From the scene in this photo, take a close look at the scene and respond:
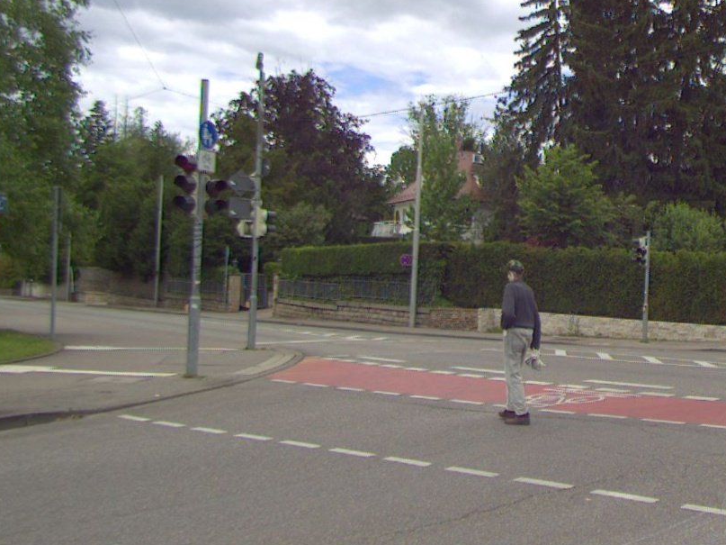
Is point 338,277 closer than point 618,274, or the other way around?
point 618,274

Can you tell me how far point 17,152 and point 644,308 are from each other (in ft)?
60.5

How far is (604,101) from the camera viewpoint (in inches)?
1570

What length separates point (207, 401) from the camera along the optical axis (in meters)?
11.1

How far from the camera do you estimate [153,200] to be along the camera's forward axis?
2547 inches

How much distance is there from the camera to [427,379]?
12974 millimetres

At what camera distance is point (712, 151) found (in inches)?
1569

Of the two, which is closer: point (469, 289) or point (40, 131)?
point (40, 131)

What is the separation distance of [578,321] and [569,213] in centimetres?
509

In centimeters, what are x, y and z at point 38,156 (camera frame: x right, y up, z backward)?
(-743, 264, -2317)

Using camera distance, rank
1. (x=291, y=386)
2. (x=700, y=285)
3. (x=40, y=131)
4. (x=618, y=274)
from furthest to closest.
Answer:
(x=618, y=274)
(x=700, y=285)
(x=40, y=131)
(x=291, y=386)

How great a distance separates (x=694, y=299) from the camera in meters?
27.2

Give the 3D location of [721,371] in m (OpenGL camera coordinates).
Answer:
(5.66, -1.53, -13.32)

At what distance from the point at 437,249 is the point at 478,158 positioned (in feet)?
127

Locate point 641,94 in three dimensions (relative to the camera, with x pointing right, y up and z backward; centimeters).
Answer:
(1261, 786, -3884)

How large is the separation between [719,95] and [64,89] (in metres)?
29.3

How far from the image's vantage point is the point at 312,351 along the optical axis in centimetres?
1766

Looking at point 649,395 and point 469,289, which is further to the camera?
point 469,289

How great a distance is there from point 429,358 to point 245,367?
3364 mm

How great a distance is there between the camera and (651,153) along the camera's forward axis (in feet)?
129

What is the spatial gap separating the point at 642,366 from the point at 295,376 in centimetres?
572

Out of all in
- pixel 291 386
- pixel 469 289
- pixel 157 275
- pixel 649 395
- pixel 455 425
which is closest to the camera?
pixel 455 425

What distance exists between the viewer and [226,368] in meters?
14.2
